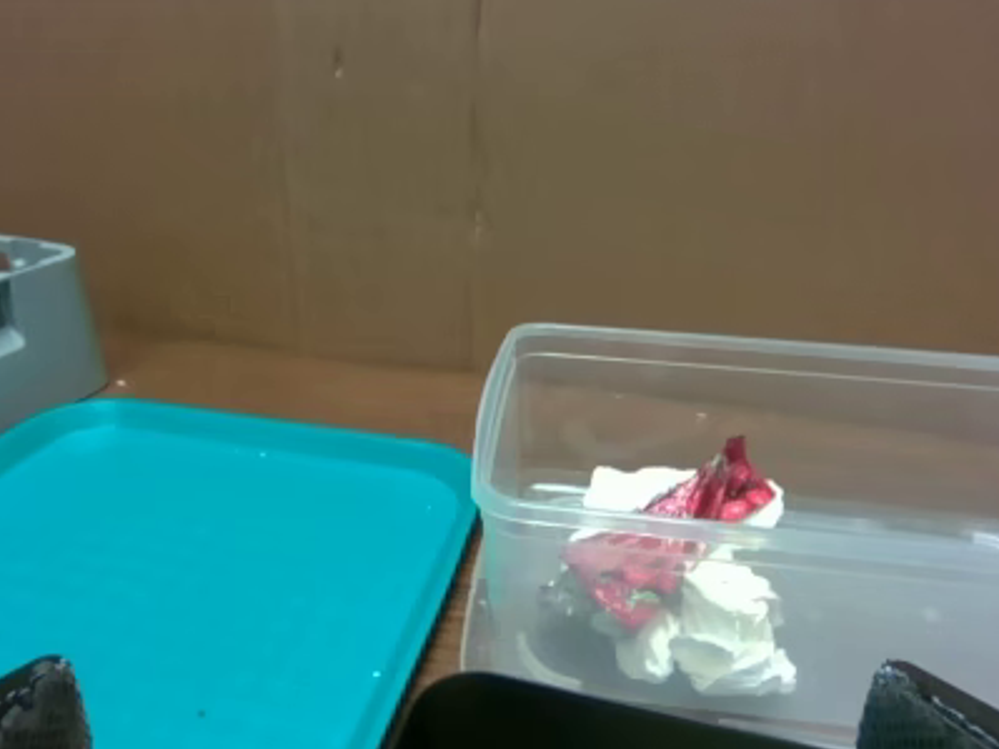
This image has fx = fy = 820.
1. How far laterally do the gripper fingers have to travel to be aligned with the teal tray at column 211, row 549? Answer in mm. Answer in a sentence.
The horizontal offset in the image from the tool tip to the teal tray at column 211, row 549 is 135 millimeters left.
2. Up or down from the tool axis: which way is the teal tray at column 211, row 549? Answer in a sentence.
In gripper coordinates, pointing straight at the teal tray at column 211, row 549 requires the gripper to move down.
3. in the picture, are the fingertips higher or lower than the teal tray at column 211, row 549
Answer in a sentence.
In the picture, the fingertips appear lower than the teal tray at column 211, row 549.
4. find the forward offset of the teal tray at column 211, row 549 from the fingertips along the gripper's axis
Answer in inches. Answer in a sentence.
Along where the gripper points, the separation between its tips and the teal tray at column 211, row 549 is 11.0 inches.
